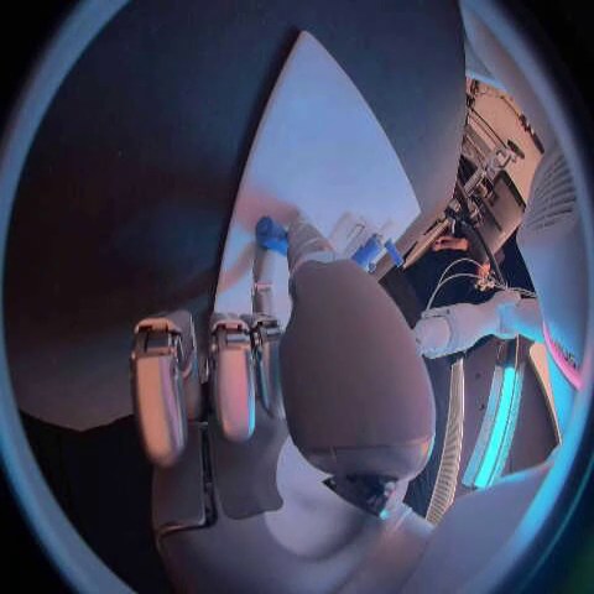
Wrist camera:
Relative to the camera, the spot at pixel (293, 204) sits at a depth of 11.0 centimeters.
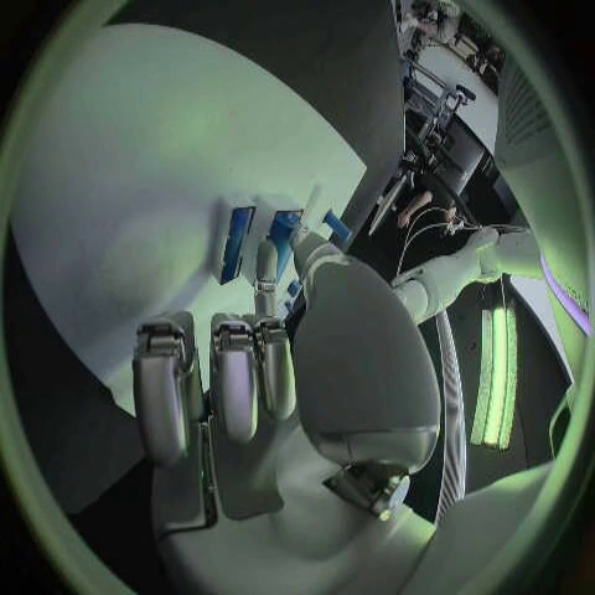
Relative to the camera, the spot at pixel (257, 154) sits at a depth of 9.3 centimeters.
